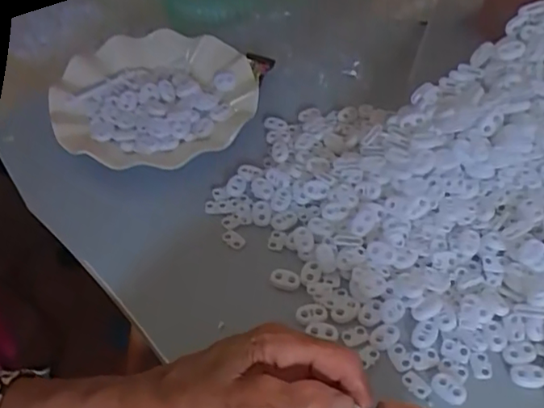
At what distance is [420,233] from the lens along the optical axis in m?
0.453

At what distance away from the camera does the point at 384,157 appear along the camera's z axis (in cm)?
47.9

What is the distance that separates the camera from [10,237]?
115.9 cm

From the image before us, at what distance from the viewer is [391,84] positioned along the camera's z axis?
78.5 cm

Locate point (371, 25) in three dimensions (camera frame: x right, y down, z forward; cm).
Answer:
(11.8, -21.1, 70.4)

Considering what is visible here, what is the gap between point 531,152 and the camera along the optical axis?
1.459 feet

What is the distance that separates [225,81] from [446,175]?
230 mm

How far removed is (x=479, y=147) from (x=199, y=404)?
286mm

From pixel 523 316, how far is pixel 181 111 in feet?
1.051

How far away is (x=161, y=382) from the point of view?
1.094 ft

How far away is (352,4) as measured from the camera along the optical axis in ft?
2.282

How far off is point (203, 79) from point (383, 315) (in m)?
0.304

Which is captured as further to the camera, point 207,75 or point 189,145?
point 207,75

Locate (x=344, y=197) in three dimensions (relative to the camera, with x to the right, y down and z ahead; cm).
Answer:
(5.7, -0.5, 46.9)

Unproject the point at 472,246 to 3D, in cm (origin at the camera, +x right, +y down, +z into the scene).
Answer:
(14.8, 3.1, 44.1)

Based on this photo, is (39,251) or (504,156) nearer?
(504,156)

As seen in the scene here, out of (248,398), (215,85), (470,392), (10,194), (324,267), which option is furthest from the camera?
(10,194)

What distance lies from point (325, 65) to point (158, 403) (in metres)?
0.400

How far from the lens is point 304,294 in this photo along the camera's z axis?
16.88 inches

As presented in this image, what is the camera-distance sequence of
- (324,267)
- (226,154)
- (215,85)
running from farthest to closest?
(215,85)
(226,154)
(324,267)

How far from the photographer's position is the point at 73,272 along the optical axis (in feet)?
3.845

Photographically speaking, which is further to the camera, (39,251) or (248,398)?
(39,251)

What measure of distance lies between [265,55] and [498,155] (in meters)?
0.272
